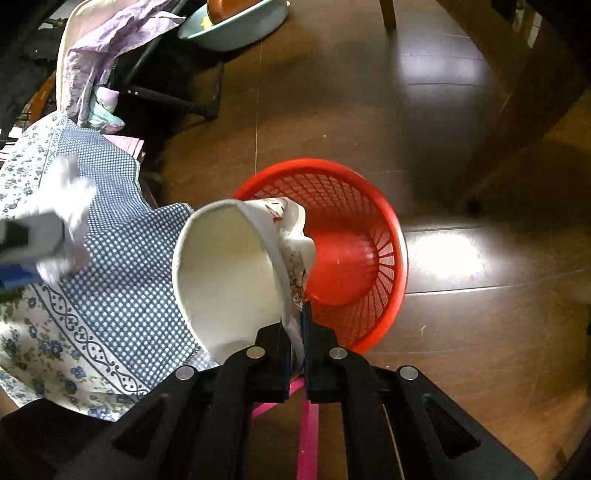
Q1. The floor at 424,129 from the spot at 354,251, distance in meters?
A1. approximately 0.259 meters

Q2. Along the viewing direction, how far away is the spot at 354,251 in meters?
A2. approximately 0.352 meters

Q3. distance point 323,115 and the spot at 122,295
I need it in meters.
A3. approximately 0.443 meters

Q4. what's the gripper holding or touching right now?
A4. It appears to be gripping a white item with a wide round opening.

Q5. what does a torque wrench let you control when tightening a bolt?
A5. The torque applied

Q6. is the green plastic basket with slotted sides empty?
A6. It's red, not green.

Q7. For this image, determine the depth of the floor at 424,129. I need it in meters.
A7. approximately 0.315 meters

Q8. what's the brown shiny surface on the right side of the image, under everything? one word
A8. Floor

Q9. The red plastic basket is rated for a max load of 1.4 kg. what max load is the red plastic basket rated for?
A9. 1.4 kg

